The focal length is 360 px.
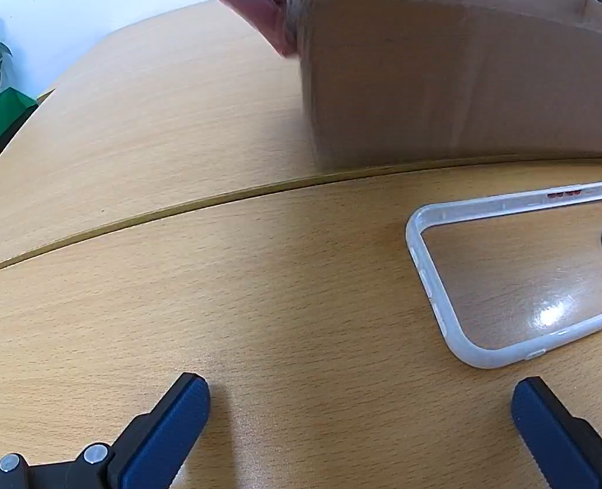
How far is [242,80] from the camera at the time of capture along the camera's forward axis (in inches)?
10.92

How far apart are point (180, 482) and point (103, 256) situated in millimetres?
119

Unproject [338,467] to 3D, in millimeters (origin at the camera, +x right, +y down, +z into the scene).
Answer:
(9, 67, 94)

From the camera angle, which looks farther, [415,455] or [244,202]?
[244,202]

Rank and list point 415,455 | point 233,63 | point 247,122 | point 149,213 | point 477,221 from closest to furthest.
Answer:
point 415,455 < point 477,221 < point 149,213 < point 247,122 < point 233,63

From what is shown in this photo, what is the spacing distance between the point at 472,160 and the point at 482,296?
88mm

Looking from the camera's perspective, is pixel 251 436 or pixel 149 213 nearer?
pixel 251 436

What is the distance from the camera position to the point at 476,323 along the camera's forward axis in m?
0.119

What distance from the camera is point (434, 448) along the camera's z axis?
9.3 centimetres

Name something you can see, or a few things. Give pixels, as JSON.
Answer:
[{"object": "clear phone case", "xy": [544, 270]}, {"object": "brown cardboard box", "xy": [502, 77]}]

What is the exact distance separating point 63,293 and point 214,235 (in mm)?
89

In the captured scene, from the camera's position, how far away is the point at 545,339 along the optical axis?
0.107 m

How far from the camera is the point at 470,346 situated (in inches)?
4.29

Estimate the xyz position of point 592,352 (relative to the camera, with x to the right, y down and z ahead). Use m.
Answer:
(0.111, 0.041, 0.101)

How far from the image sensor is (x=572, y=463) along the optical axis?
51 mm

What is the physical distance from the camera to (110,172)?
0.217m

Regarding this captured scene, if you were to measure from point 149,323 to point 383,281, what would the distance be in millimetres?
97

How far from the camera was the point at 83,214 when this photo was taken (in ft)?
0.639
